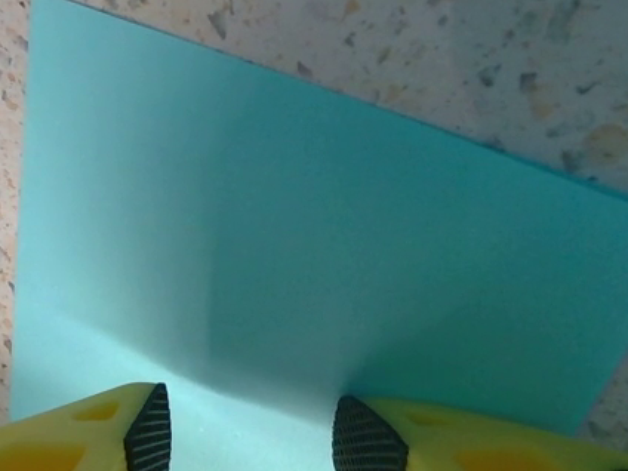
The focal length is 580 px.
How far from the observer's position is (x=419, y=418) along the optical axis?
0.261ft

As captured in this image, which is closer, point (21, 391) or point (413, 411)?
point (413, 411)

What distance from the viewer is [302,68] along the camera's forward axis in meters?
0.075

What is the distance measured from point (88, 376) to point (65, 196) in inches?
1.49

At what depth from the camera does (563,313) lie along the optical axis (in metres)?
0.076

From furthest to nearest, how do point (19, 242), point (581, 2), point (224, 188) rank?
point (19, 242) > point (224, 188) > point (581, 2)

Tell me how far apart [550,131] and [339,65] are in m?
0.026

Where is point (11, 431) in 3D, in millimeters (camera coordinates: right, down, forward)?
(-38, 25, 70)

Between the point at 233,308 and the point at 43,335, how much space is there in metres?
0.046

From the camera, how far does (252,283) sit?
90 mm

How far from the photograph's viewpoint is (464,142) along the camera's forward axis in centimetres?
7.2

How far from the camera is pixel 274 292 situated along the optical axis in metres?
0.090

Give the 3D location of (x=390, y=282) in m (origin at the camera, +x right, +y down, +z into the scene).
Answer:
(0.010, 0.006, 0.082)

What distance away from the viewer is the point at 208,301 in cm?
9.5

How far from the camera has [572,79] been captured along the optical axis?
2.58 inches

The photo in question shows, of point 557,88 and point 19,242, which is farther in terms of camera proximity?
point 19,242

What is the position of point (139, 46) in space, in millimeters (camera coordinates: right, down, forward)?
(-26, -28, 82)

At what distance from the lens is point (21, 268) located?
108mm

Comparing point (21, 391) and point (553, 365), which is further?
point (21, 391)

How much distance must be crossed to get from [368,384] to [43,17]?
3.00 inches

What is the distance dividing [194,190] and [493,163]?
43mm

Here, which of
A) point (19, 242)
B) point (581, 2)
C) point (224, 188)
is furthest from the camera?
point (19, 242)
